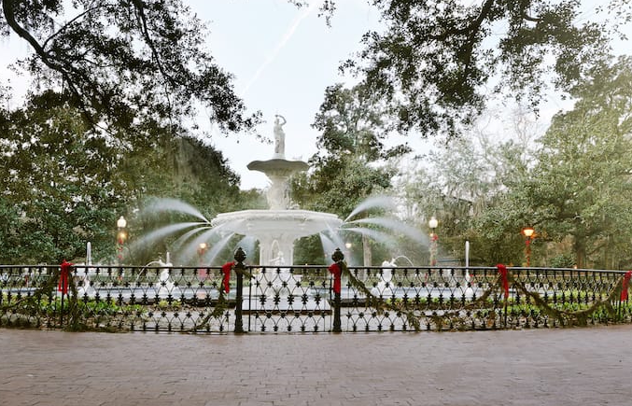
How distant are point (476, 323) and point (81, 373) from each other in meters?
8.56

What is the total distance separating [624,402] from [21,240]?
94.9ft

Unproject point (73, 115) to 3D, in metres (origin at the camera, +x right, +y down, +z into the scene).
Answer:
(-3.96, -1.43, 8.68)

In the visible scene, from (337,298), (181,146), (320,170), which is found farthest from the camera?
(320,170)

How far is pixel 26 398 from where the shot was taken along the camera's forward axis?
16.5 feet

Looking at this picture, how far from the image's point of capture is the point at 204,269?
10175mm

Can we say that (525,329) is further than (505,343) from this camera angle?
Yes

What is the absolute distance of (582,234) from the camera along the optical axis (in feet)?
102

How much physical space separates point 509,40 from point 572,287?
5993 mm

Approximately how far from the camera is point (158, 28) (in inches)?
324

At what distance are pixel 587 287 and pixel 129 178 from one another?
9.42 meters

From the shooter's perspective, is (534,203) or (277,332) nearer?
(277,332)

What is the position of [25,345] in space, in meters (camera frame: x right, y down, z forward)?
(-4.32, 2.12, 8.07)

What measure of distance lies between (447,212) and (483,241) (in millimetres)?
3143

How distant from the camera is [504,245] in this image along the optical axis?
35.9 metres

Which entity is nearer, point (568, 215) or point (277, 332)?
point (277, 332)

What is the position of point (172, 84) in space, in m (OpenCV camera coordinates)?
(-2.28, -1.88, 8.49)

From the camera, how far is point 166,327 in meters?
10.3

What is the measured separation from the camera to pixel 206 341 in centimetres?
887

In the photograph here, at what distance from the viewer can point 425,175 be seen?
1423 inches

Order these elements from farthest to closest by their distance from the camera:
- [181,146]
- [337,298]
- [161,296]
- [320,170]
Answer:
[320,170], [161,296], [337,298], [181,146]

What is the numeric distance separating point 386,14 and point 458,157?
28.1 meters

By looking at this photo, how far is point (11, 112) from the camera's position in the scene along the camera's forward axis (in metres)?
8.10
